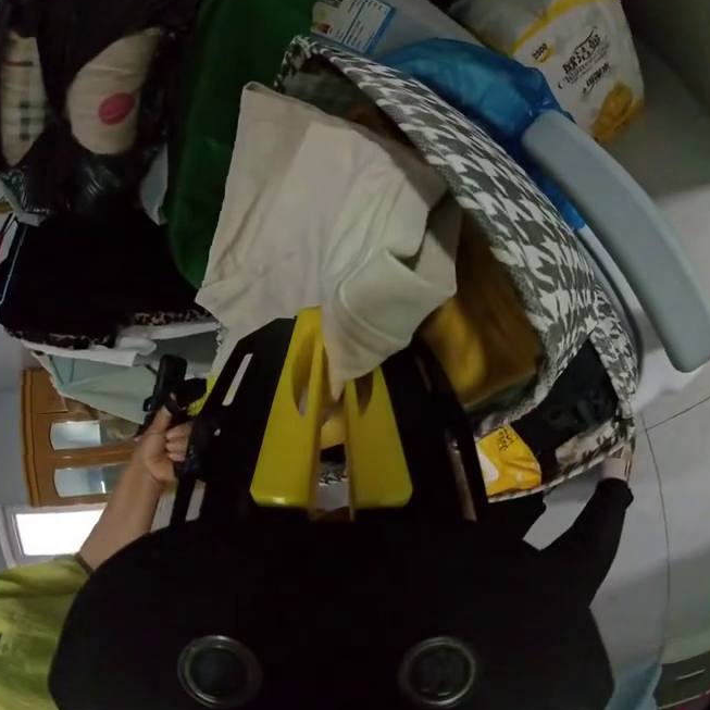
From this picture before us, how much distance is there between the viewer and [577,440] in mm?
334

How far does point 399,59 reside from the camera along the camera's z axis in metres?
0.29

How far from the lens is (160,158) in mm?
379

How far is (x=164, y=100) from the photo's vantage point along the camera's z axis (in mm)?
307
